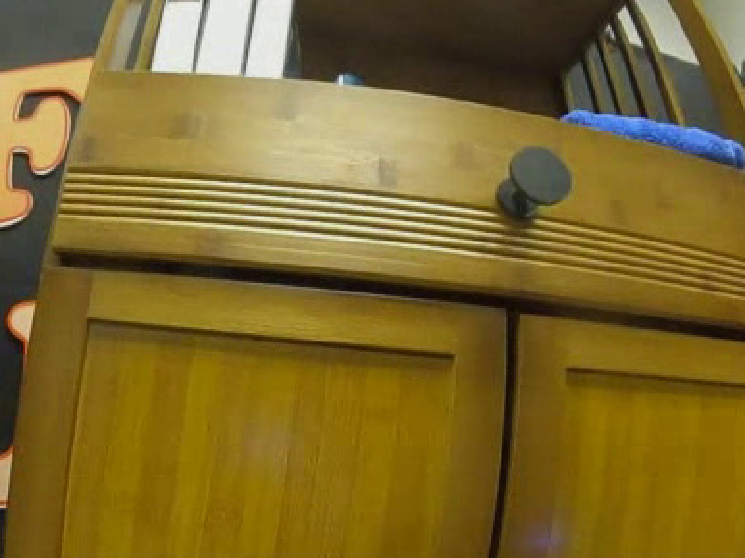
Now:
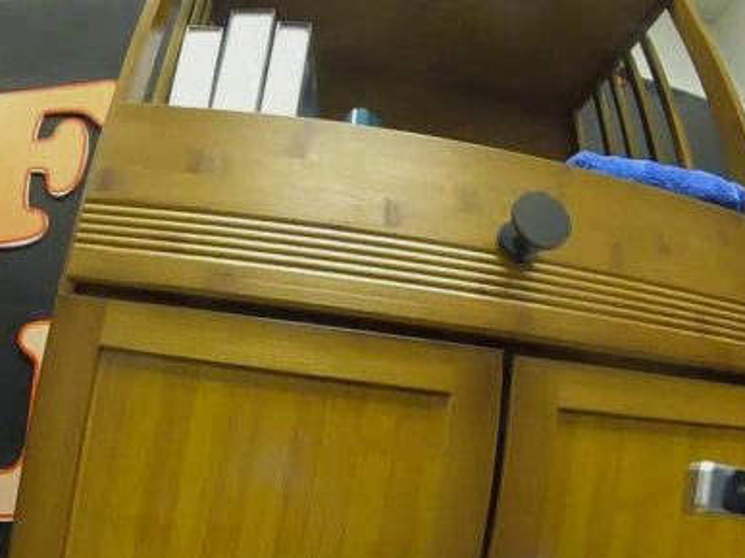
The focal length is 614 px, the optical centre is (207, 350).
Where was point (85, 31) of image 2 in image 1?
[62, 11]
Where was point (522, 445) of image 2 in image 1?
[531, 407]
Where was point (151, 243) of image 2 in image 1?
[138, 210]
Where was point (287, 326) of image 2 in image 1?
[283, 290]
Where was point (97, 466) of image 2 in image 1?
[90, 444]
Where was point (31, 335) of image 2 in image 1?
[19, 316]
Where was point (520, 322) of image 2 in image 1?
[523, 280]
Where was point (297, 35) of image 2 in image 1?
[280, 1]
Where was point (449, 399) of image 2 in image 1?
[453, 361]
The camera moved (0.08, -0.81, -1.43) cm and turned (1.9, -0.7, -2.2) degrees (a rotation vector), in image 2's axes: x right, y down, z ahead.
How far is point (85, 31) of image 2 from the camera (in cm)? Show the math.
In image 1: (62, 11)
Lens distortion: too large to triangulate
Depth by eye ≈ 84.1 cm
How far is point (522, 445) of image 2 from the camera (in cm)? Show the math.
In image 1: (531, 407)
Lens distortion: too large to triangulate
Depth by eye ≈ 31.6 cm
